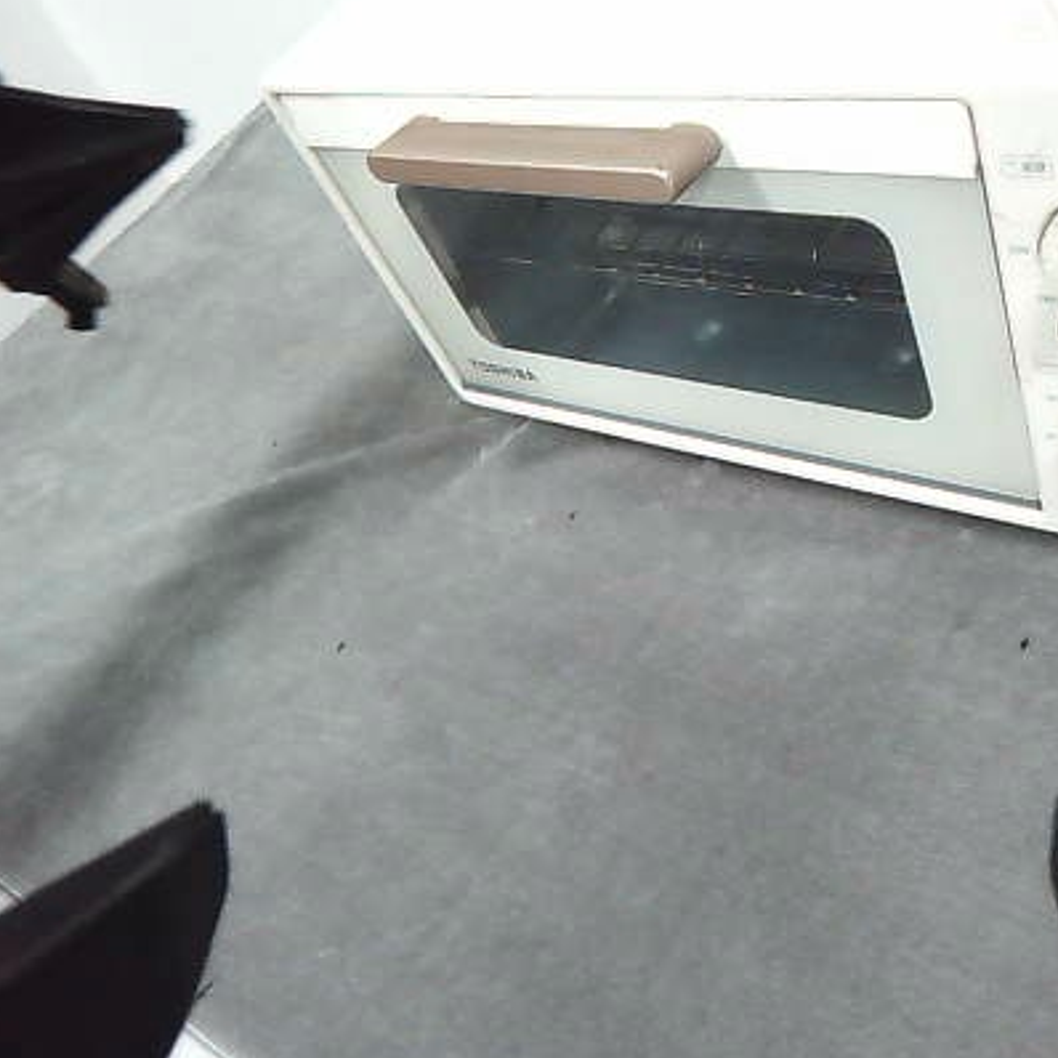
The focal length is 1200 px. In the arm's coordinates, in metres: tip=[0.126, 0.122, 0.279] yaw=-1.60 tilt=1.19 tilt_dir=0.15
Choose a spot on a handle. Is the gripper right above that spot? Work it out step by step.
Handle: pixel (636, 166)
Where the gripper would land: below the picture
Gap right in the picture ≈ -0.027 m
Gap up in the picture ≈ 0.261 m
Picture right, in the arm's axes = (cos(yaw), sin(yaw)) = (cos(-1.60), sin(-1.60)) = (-0.029, -1.000)
Picture up, in the arm's axes = (-sin(yaw), cos(yaw)) = (1.000, -0.029)
Move = gap right × picture right + gap up × picture up = -0.027 × (-0.029, -1.000) + 0.261 × (1.000, -0.029) = (0.262, 0.019) m
Target = tip + move = (0.126, 0.122) + (0.262, 0.019) = (0.388, 0.141) m
Distance to move = √(0.262² + 0.019²) = 0.263 m
Lined up (within 0.02 m)? 0.263 ≥ 0.02, so no
